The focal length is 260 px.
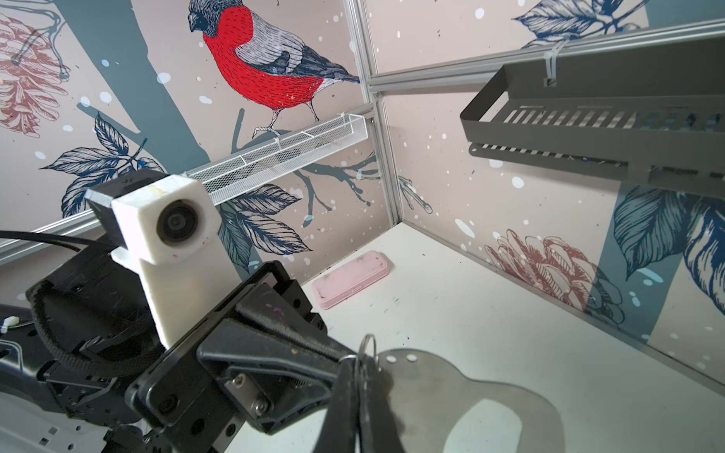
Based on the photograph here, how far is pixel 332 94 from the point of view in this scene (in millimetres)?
694

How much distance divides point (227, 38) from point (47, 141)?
373 millimetres

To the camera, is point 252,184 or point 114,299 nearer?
point 114,299

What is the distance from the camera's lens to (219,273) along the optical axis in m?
0.161

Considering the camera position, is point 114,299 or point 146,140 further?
point 146,140

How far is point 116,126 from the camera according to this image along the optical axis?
0.494 metres

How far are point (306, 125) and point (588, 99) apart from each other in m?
0.568

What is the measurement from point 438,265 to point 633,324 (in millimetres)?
355

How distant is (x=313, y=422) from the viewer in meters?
0.462

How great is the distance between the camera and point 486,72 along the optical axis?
0.440 m

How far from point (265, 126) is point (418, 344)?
1.906 ft

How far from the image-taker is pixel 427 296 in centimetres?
61.8

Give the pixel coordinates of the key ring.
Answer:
[373, 348]

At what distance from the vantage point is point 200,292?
5.96 inches

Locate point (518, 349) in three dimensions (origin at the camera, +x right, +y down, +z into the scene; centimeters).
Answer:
(28.0, 20.5, 47.7)

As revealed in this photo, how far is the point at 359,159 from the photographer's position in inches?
31.61

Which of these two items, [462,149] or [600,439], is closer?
[600,439]

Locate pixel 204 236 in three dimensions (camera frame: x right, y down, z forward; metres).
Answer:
(-0.080, 0.005, 0.130)
